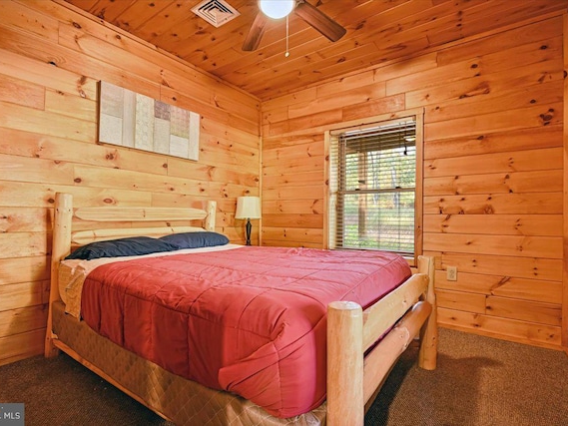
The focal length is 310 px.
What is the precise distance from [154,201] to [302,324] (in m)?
2.32

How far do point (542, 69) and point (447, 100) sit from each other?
2.18ft

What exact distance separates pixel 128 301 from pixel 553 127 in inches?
125

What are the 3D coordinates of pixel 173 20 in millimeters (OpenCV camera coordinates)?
(-923, -1602, 2516)

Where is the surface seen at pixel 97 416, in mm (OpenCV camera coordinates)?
(-912, 993, 1465)

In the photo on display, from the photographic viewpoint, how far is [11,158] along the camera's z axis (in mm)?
2001

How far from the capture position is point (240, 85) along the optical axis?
3.71m

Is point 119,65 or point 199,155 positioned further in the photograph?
point 199,155

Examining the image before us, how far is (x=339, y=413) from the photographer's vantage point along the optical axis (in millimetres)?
902

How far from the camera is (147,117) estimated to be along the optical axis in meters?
2.75

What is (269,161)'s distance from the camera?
159 inches

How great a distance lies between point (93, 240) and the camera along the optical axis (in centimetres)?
228

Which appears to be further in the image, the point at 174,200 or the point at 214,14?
the point at 174,200

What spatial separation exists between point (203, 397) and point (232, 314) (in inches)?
13.1

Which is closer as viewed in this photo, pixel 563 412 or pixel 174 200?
pixel 563 412

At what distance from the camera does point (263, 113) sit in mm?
4114

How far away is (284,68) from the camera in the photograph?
3.32 m

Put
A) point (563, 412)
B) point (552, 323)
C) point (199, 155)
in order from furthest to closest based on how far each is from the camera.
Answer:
point (199, 155) > point (552, 323) > point (563, 412)

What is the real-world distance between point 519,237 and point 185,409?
2.71 m

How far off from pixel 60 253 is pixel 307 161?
2.63 meters

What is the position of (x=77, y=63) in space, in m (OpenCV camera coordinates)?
(-1.61, -1.17, 2.33)

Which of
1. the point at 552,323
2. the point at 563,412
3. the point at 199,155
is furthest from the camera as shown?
the point at 199,155

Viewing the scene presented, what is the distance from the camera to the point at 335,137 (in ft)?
11.8
